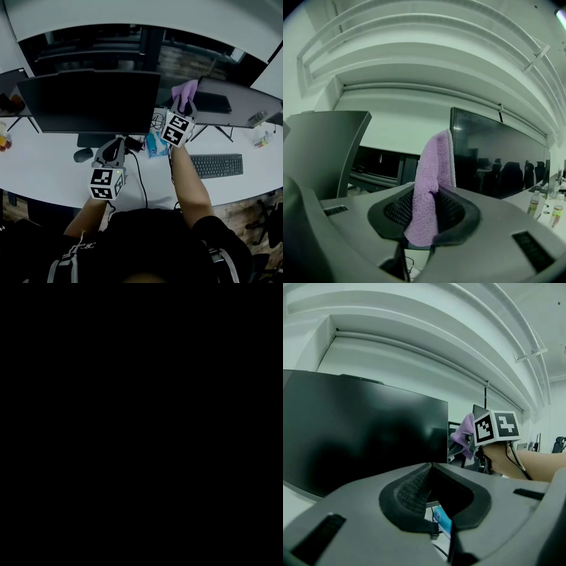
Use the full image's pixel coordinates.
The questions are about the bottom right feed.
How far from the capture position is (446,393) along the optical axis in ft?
2.649

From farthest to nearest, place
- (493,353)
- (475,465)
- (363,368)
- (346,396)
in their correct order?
(493,353)
(363,368)
(475,465)
(346,396)

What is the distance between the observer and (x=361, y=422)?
195mm

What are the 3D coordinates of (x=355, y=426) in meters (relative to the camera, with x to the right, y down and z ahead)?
(-0.159, 0.006, 0.190)

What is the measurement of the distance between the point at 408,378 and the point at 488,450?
714 millimetres

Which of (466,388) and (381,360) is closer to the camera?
(381,360)

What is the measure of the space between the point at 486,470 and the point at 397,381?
73.9 cm

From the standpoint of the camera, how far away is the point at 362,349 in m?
0.531

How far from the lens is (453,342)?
22.63 inches

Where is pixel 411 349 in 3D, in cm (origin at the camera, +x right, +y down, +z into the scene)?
(-11.9, -65.4, 65.0)

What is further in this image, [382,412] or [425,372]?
[425,372]

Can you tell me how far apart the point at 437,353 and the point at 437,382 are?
0.294 m

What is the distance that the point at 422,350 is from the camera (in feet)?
2.190

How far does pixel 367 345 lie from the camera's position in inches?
21.27

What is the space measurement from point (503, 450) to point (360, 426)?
331 mm

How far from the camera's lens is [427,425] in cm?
26.2

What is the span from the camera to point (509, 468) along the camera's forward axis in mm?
144
